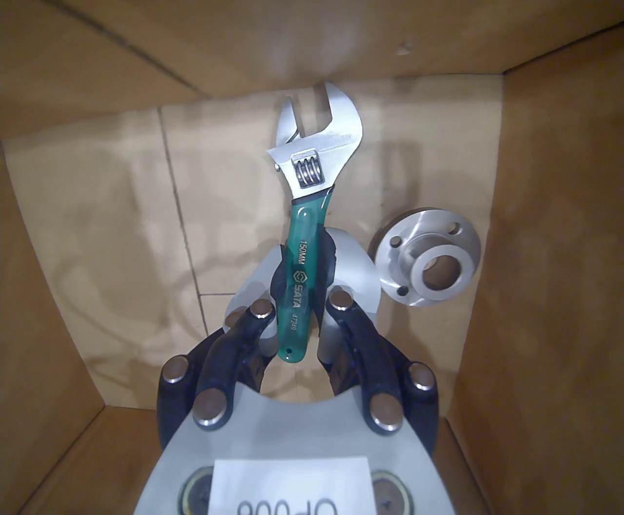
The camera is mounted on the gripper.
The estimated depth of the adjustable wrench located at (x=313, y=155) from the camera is 10.9 centimeters.
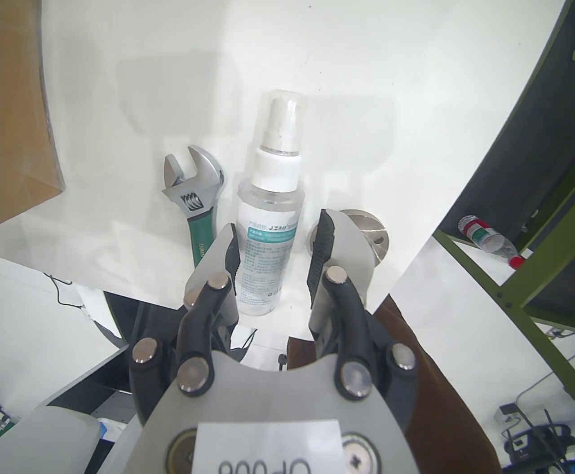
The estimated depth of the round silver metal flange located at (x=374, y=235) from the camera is 15.0 centimeters.
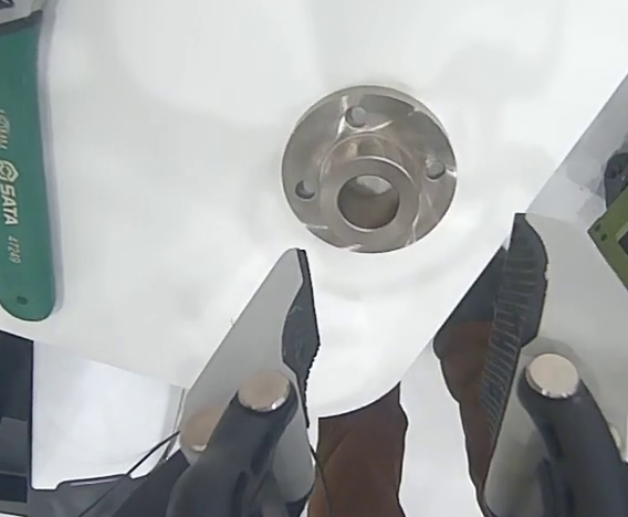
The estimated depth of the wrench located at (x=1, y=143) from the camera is 17.9 centimeters.
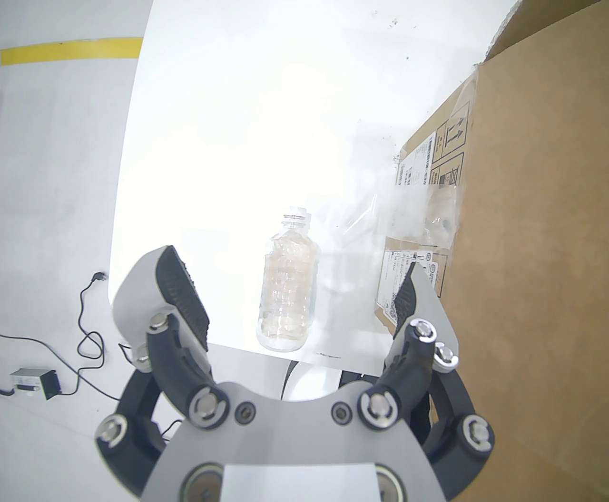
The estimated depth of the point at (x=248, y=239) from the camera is 27.9 centimeters.
